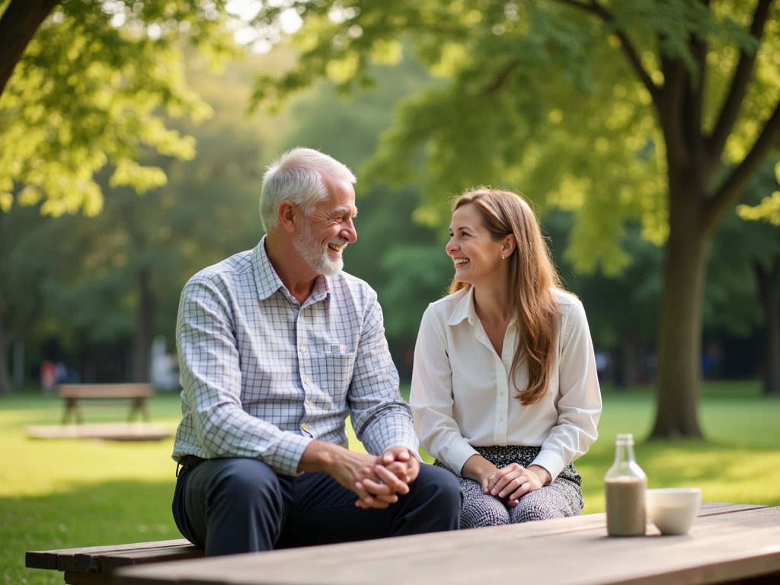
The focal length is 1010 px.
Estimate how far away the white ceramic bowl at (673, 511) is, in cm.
304.5
